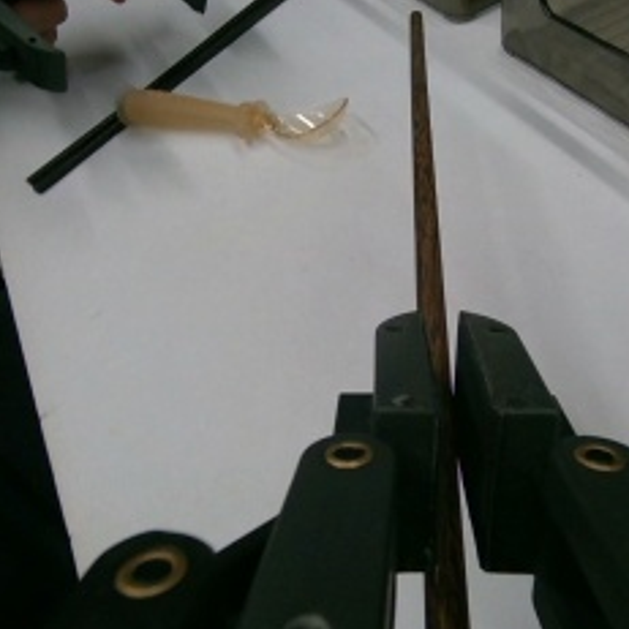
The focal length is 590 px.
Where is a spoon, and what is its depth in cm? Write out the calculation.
Location: (151, 107)
Edges: (118, 111), (335, 121)
Apparent span = sqrt((335 - 118)^2 + (121 - 111)^2) = 217 px
True span ≈ 11.5 cm
Distance from the camera = focal length * true span / apparent span = 590 * 11.5 / 217 = 31.3 cm
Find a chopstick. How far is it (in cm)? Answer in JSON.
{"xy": [50, 172], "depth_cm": 30.0}
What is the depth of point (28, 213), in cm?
28.8
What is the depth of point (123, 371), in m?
0.222
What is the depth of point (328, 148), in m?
0.282
